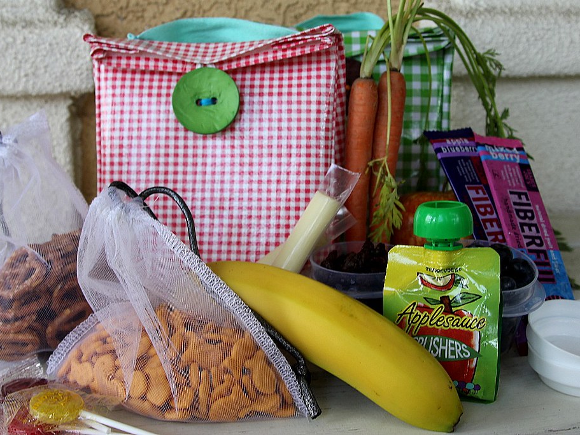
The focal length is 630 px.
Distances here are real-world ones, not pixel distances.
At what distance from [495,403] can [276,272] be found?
0.25 metres

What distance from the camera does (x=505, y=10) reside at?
113 cm

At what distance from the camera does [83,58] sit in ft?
3.45

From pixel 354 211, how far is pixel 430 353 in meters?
0.33

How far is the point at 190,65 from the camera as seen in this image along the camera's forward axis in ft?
2.94

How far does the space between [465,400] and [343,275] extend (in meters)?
0.18

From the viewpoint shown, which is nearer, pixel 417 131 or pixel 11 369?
pixel 11 369

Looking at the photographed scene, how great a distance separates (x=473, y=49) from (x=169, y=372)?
681 mm

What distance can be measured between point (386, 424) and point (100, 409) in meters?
0.27

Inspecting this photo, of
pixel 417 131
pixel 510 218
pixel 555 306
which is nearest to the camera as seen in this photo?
pixel 555 306

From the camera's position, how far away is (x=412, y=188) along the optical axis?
3.39ft

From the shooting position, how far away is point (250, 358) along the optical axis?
0.59m

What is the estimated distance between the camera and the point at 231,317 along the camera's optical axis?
60 cm

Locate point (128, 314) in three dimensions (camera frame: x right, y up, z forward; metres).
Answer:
(-0.16, -0.09, 0.61)

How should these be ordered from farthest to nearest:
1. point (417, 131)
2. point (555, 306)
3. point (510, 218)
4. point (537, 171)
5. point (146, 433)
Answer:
1. point (537, 171)
2. point (417, 131)
3. point (510, 218)
4. point (555, 306)
5. point (146, 433)

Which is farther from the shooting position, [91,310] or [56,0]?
[56,0]

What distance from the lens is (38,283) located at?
66 centimetres

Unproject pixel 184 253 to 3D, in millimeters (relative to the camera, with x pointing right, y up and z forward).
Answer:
(-99, -34, 590)

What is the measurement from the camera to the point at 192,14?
1.12 metres

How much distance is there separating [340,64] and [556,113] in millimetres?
534

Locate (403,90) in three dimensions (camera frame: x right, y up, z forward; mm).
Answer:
(163, 181, 898)

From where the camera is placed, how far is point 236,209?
0.91 meters
